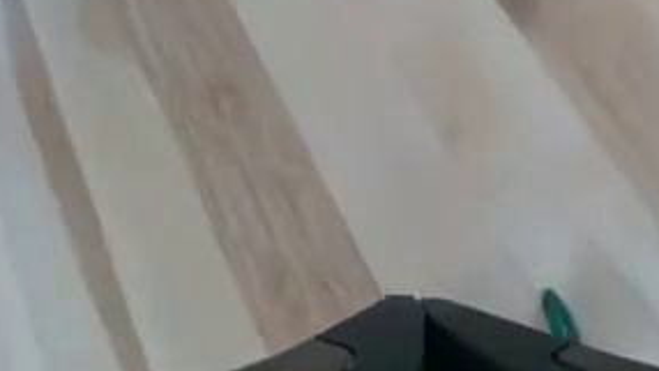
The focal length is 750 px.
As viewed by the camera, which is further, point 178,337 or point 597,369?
point 178,337

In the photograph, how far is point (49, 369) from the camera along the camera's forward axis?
0.955 ft

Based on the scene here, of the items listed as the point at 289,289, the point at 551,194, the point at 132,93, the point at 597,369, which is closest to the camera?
the point at 597,369

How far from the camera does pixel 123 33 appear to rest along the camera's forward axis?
13.09 inches

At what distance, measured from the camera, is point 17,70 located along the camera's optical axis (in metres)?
0.348

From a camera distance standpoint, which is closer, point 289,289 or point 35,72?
point 289,289

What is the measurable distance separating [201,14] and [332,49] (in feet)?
0.214

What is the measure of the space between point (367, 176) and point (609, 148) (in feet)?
0.271

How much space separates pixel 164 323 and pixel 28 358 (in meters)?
0.062

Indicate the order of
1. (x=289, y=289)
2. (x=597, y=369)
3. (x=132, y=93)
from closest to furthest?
(x=597, y=369), (x=289, y=289), (x=132, y=93)

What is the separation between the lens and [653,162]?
0.235 metres

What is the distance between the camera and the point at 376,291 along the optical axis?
254mm

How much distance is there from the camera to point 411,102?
0.272 m

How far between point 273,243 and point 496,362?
0.694 feet

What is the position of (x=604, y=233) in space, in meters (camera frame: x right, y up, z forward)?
(0.087, -0.015, 0.234)

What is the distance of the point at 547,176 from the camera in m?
0.246

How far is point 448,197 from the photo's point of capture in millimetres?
256

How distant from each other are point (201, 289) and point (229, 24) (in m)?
0.111

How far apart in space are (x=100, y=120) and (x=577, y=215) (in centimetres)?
19.9

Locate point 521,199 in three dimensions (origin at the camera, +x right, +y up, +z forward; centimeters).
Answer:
(6.4, -0.5, 24.7)

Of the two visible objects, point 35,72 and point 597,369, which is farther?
point 35,72

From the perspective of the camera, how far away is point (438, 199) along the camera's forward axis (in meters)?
0.257

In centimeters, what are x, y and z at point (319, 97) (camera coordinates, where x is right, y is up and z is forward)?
(-0.4, 3.3, 28.7)
